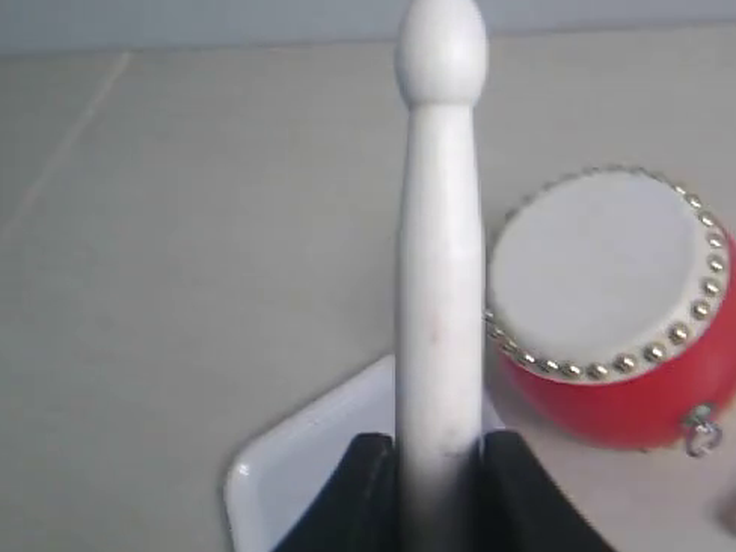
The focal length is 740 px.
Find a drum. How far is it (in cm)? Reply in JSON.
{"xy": [622, 303], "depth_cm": 36.1}
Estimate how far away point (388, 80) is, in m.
0.70
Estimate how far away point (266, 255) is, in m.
0.64
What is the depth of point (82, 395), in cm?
64.9
